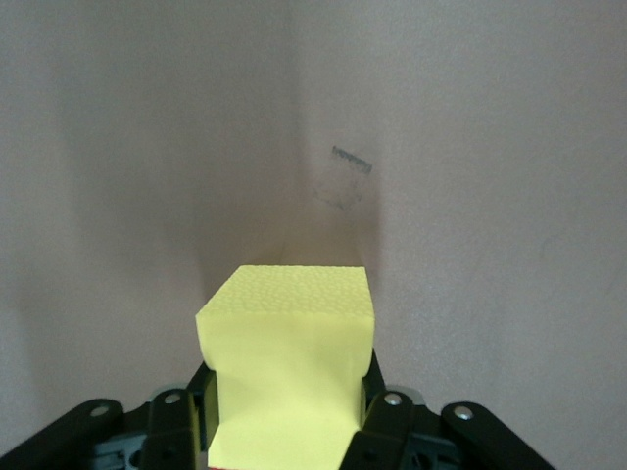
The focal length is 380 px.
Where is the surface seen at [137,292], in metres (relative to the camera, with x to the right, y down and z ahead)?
(-0.090, 0.027, 0.189)

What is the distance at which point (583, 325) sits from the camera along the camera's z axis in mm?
181

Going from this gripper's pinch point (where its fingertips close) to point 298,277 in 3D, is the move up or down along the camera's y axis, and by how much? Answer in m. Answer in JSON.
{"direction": "up", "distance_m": 0.046}

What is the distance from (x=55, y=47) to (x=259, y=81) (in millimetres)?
93

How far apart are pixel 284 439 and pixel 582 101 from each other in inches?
7.27

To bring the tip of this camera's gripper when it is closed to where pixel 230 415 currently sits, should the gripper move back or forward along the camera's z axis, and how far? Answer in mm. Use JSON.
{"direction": "back", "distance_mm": 26}

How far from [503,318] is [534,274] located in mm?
26

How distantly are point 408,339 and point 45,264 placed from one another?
0.185 m

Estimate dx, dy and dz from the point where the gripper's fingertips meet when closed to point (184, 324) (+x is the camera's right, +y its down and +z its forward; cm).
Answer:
(-5.6, -1.9, 2.7)

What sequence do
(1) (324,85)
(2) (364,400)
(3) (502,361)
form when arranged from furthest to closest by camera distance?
(3) (502,361)
(1) (324,85)
(2) (364,400)

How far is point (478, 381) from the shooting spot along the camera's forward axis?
0.189 m

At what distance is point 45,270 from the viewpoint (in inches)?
7.46

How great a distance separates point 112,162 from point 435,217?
0.502 ft

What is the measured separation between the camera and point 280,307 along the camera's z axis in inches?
5.12

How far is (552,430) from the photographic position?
0.193m

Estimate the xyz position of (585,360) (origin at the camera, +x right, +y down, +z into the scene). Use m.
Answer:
(0.132, 0.060, 0.184)

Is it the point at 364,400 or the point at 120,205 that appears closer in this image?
the point at 364,400

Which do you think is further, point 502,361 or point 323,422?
point 502,361

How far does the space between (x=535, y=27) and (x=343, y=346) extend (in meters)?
0.152

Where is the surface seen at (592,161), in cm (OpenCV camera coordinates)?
(12.2, -3.4, 16.6)

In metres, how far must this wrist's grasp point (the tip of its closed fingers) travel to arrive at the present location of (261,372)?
0.036

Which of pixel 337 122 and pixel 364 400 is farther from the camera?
pixel 337 122

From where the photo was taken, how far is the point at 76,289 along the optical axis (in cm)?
19.1

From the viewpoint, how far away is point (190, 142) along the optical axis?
174 mm

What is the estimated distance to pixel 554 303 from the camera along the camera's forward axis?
0.589ft

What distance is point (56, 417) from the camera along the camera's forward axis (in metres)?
0.207

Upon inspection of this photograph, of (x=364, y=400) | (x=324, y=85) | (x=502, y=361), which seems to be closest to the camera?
(x=364, y=400)
